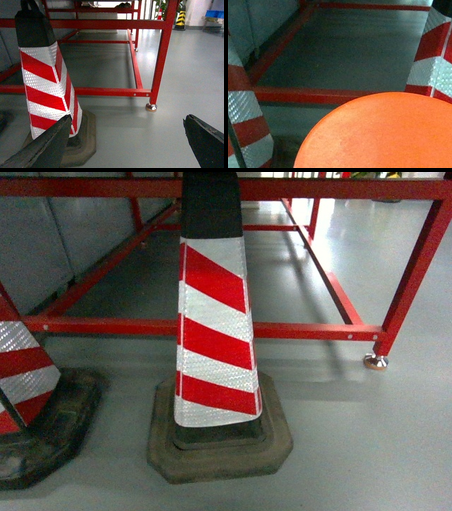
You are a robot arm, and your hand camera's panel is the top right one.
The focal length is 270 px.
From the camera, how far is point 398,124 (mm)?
63 millimeters
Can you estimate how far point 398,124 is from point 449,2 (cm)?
46.4 centimeters
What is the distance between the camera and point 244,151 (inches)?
22.9 inches
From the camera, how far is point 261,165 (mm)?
658 millimeters
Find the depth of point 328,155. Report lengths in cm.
6.3 centimeters
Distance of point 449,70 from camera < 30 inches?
Yes
